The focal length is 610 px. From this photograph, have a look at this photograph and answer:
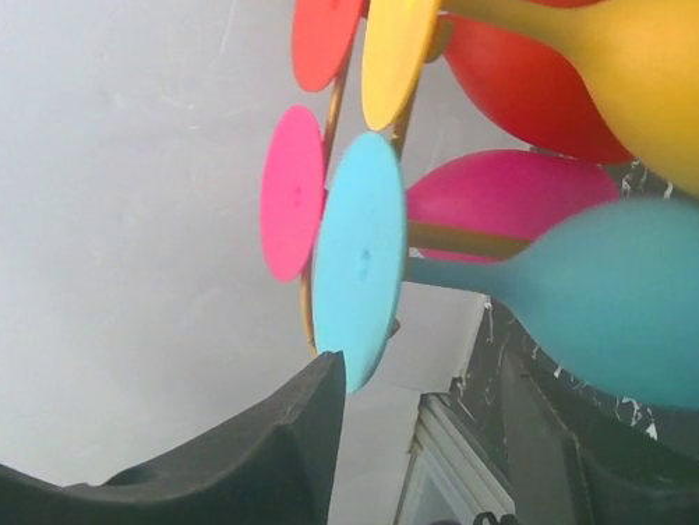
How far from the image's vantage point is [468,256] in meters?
0.243

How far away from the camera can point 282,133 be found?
28.0cm

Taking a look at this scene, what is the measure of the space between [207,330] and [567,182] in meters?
0.493

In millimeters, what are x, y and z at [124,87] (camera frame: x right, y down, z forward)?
(-201, -158, 585)

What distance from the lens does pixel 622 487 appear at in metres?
0.058

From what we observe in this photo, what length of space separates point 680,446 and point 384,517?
0.540 m

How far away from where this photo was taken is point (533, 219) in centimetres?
27.8

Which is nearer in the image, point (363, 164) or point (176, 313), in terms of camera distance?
point (363, 164)

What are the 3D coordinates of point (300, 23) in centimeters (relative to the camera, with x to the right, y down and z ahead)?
(-2.0, -10.3, 26.9)

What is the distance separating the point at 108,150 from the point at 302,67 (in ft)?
1.291

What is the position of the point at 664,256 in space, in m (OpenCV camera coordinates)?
(0.101, -0.002, 0.183)

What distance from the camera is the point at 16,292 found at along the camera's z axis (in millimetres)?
621

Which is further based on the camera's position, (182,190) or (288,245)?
(182,190)

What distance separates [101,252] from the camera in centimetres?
63.0

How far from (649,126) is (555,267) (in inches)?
2.05

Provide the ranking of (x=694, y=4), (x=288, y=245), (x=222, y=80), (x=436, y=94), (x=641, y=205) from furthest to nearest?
1. (x=436, y=94)
2. (x=222, y=80)
3. (x=288, y=245)
4. (x=641, y=205)
5. (x=694, y=4)

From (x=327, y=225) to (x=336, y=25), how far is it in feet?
0.283

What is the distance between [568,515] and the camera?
0.076m

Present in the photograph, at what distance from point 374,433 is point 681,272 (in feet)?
2.248

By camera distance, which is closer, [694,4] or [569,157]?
[694,4]

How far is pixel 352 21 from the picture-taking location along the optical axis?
227 mm

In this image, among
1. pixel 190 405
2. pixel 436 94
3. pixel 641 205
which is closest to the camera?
pixel 641 205

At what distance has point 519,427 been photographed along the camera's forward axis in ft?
0.381
